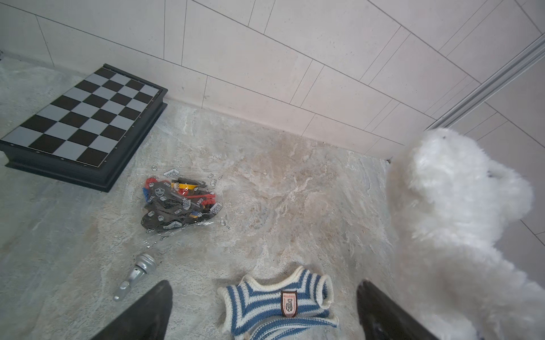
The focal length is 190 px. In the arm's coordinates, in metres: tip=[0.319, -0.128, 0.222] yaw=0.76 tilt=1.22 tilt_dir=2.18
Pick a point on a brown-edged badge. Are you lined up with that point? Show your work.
Brown-edged badge: pixel (288, 303)
Going straight down, the gripper lands at: (194, 334)
Gap right in the picture: about 0.139 m
Gap up in the picture: about 0.040 m
Picture right, in the arm's axes = (cos(yaw), sin(yaw)) = (cos(0.76), sin(0.76)) = (0.725, 0.689)
Picture up, in the arm's axes = (-sin(yaw), cos(yaw)) = (-0.689, 0.725)
Move = gap right * picture right + gap up * picture up = 0.139 * (0.725, 0.689) + 0.040 * (-0.689, 0.725) = (0.073, 0.125) m
Goal = tip + move = (0.319, -0.128) + (0.073, 0.125) = (0.392, -0.003) m
Length of the move = sqrt(0.073^2 + 0.125^2) = 0.145 m
Lined up (within 0.02 m)? 0.145 >= 0.02, so no
